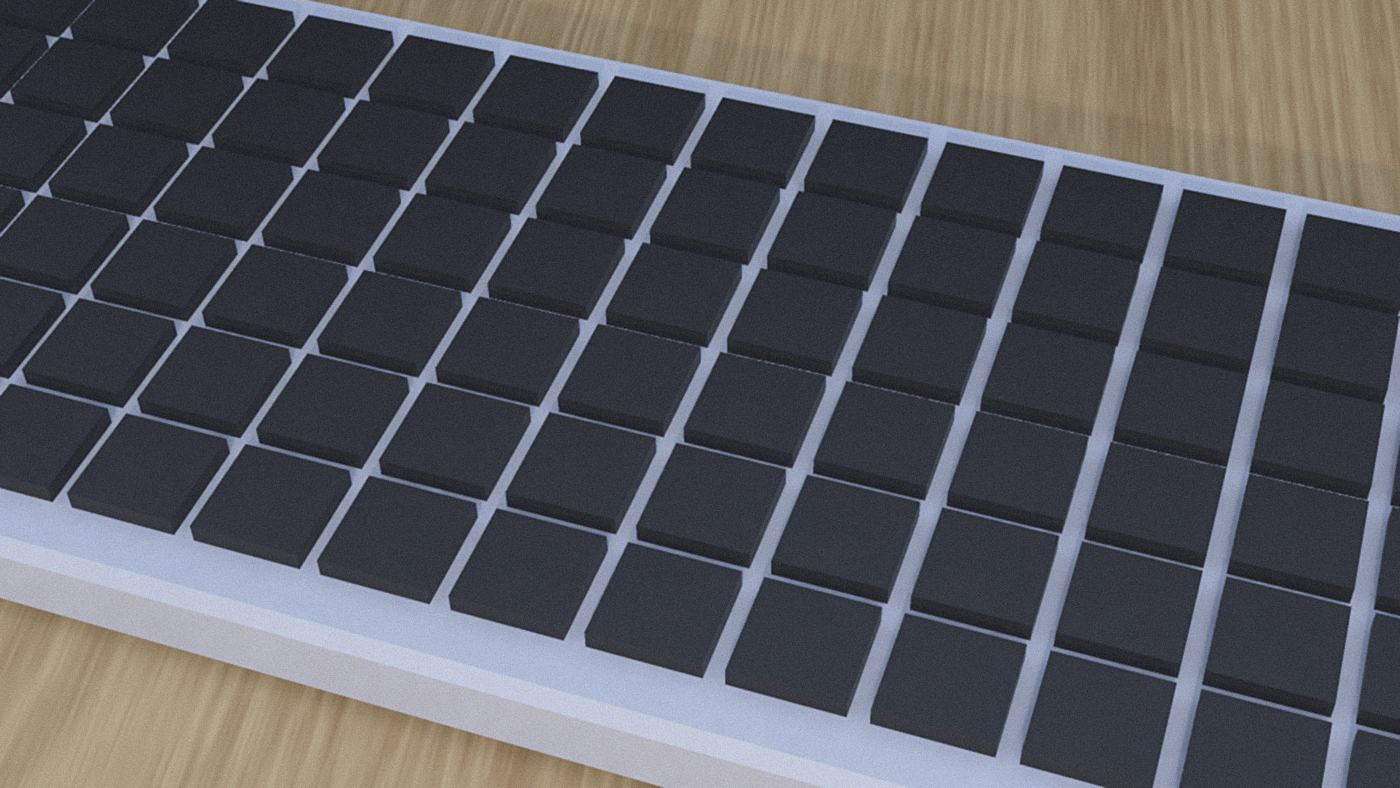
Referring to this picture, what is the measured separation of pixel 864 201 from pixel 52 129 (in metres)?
0.133

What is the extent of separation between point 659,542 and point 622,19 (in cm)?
14.1

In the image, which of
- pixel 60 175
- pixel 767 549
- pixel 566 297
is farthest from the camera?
pixel 60 175

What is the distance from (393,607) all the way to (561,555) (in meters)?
0.023

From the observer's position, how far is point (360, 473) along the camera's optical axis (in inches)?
11.46

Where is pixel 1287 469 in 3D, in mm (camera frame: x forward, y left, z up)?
(285, -80, -10)

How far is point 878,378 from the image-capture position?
0.300m

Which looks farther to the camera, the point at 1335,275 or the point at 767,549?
the point at 1335,275

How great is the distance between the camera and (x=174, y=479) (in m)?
0.287

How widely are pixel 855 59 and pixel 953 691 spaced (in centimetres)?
15.5

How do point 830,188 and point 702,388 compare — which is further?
point 830,188

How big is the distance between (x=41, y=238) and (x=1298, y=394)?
19.0 cm

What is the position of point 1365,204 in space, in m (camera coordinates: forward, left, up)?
(0.349, -0.111, 0.032)

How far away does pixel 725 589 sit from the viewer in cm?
27.2

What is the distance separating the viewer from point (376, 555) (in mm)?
277

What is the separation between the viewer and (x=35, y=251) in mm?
321

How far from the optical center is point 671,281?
1.028 feet

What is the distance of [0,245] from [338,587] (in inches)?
3.51

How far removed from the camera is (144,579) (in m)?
0.279

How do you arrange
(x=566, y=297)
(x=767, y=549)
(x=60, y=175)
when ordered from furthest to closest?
(x=60, y=175) > (x=566, y=297) > (x=767, y=549)

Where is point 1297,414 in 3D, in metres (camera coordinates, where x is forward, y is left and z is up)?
(0.292, -0.083, -0.003)

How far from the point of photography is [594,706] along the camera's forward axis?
26.3cm
